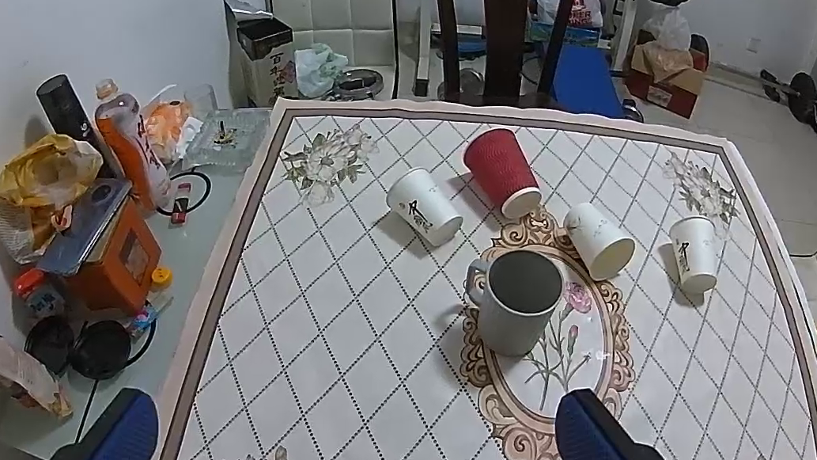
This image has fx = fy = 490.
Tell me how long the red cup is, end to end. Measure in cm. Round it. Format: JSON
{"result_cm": 13}

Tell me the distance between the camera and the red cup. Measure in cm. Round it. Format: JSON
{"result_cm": 64}

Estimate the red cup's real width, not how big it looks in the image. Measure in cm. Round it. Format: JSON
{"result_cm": 8}

